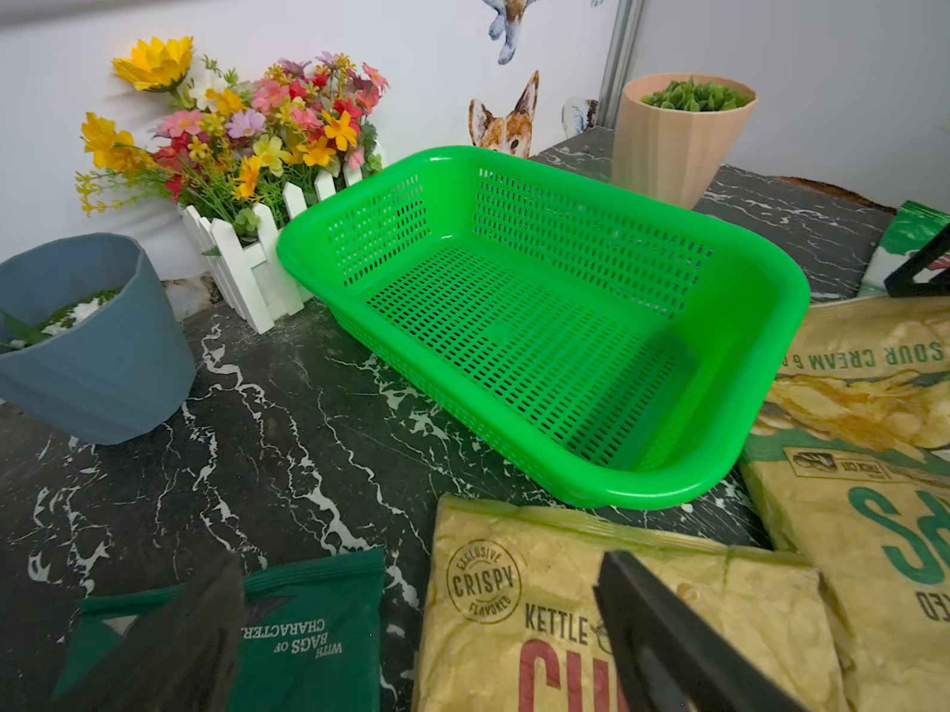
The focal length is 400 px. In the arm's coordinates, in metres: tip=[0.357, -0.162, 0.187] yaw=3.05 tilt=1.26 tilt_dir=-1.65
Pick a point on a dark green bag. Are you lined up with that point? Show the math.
Dark green bag: pixel (312, 629)
Where the gripper would land if lowered vertically: (444, 686)
Gap right in the picture ~ -0.076 m
Gap up in the picture ~ 0.024 m
Picture right, in the arm's axes = (cos(yaw), sin(yaw)) = (cos(3.05), sin(3.05)) = (-0.996, 0.091)
Picture up, in the arm's axes = (-sin(yaw), cos(yaw)) = (-0.091, -0.996)
Move = gap right * picture right + gap up * picture up = -0.076 * (-0.996, 0.091) + 0.024 * (-0.091, -0.996) = (0.074, -0.031) m
New position = tip + move = (0.357, -0.162) + (0.074, -0.031) = (0.431, -0.193) m
Distance to move = sqrt(0.074**2 + (-0.031)**2) = 0.080 m
Lined up (within 0.02 m)? 0.080 >= 0.02, so no
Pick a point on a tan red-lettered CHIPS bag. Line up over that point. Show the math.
Tan red-lettered CHIPS bag: pixel (510, 616)
Where the gripper would land if lowered vertically: (444, 686)
Gap right in the picture ~ 0.038 m
Gap up in the picture ~ 0.030 m
Picture right, in the arm's axes = (cos(yaw), sin(yaw)) = (cos(3.05), sin(3.05)) = (-0.996, 0.091)
Picture up, in the arm's axes = (-sin(yaw), cos(yaw)) = (-0.091, -0.996)
Move = gap right * picture right + gap up * picture up = 0.038 * (-0.996, 0.091) + 0.030 * (-0.091, -0.996) = (-0.041, -0.026) m
New position = tip + move = (0.357, -0.162) + (-0.041, -0.026) = (0.316, -0.188) m
Distance to move = sqrt((-0.041)**2 + (-0.026)**2) = 0.049 m
Lined up before the move (within 0.02 m)? 0.049 >= 0.02, so no
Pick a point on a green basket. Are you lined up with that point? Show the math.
Green basket: pixel (639, 488)
Where the gripper would land if lowered vertically: (444, 686)
Gap right in the picture ~ 0.098 m
Gap up in the picture ~ 0.060 m
Picture right, in the arm's axes = (cos(yaw), sin(yaw)) = (cos(3.05), sin(3.05)) = (-0.996, 0.091)
Picture up, in the arm's axes = (-sin(yaw), cos(yaw)) = (-0.091, -0.996)
Move = gap right * picture right + gap up * picture up = 0.098 * (-0.996, 0.091) + 0.060 * (-0.091, -0.996) = (-0.103, -0.051) m
New position = tip + move = (0.357, -0.162) + (-0.103, -0.051) = (0.254, -0.213) m
Distance to move = sqrt((-0.103)**2 + (-0.051)**2) = 0.115 m
Lined up (within 0.02 m)? 0.115 >= 0.02, so no
